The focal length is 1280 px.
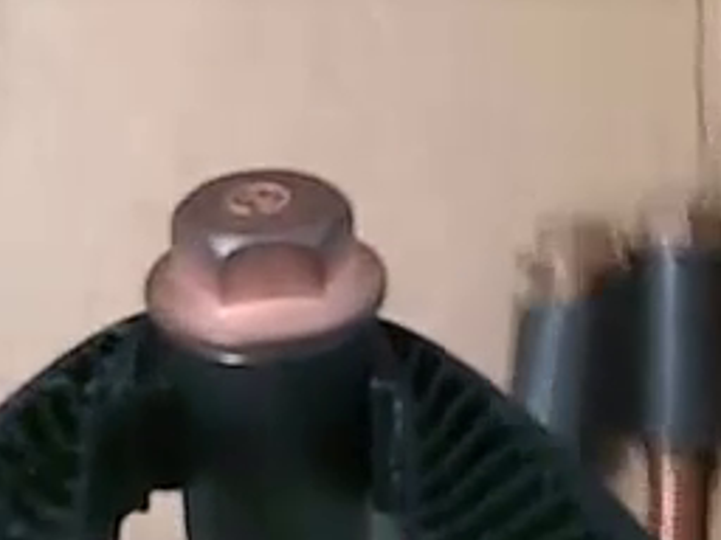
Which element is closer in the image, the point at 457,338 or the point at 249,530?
the point at 249,530

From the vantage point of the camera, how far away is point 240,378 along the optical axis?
11.6cm

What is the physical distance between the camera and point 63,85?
0.24 meters

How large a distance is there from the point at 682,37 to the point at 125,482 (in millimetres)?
156

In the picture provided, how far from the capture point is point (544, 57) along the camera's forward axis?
0.777 ft

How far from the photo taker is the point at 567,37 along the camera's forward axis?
0.778 feet

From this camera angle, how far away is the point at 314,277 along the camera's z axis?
0.383ft

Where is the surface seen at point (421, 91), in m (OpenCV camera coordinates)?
(0.011, -0.033, 0.237)

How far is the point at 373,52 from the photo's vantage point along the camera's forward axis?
23.9 cm

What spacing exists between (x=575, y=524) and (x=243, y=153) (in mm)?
147

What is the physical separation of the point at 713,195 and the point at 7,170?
133 mm

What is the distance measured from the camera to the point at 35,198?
0.791ft

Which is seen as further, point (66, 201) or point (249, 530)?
point (66, 201)

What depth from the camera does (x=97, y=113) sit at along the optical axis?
0.24 metres

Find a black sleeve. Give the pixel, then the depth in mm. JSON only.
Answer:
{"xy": [266, 496], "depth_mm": 123}

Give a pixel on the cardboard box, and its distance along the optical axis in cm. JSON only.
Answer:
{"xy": [257, 63], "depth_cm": 24.1}

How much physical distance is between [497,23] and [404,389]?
0.437ft

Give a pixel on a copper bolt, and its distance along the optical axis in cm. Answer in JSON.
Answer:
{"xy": [266, 251], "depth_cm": 11.5}

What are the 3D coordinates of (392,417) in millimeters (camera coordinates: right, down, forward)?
(3, 14, 120)
